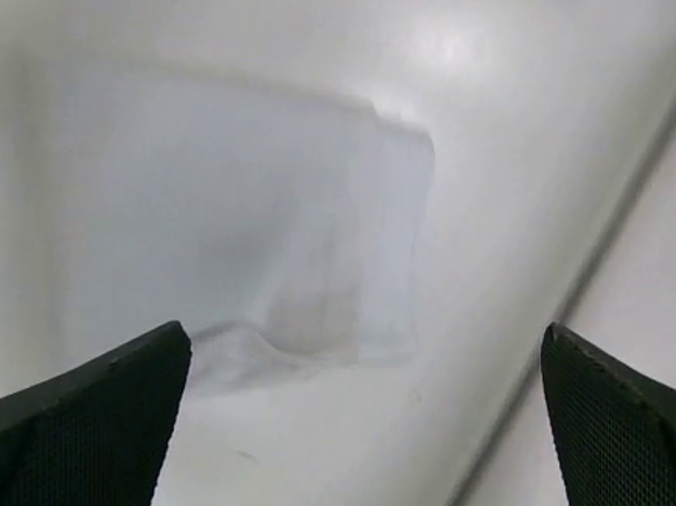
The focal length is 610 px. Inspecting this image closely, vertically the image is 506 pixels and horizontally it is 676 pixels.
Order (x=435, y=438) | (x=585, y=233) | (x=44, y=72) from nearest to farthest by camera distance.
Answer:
1. (x=44, y=72)
2. (x=435, y=438)
3. (x=585, y=233)

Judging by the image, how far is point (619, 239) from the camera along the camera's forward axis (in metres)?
0.50

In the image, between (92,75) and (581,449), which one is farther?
(92,75)

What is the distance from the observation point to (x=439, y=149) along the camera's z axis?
0.40 metres

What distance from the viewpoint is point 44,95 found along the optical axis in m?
0.28

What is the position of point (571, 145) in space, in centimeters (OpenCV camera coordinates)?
(18.2, -8.4, 46.4)

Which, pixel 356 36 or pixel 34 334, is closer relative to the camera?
pixel 34 334

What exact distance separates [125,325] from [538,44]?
1.104 ft

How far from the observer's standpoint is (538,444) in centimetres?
47.5

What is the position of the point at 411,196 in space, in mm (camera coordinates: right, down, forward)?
(47, -36, 392)

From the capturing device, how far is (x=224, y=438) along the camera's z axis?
1.134 ft

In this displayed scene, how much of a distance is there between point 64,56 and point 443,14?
8.90 inches

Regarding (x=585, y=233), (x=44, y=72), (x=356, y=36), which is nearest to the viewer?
(x=44, y=72)

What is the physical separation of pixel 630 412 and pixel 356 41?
31.0cm

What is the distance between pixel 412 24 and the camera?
37.8cm

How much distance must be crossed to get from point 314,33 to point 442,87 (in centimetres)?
9.5

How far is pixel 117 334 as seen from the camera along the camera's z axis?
12.25 inches

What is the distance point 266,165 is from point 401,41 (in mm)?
118

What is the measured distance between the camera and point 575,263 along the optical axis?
19.04 inches

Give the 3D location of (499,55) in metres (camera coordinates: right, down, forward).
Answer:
(0.112, -0.137, 0.416)

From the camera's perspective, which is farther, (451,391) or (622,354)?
(622,354)

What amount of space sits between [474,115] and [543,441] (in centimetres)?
26.5

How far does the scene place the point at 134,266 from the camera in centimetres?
31.2
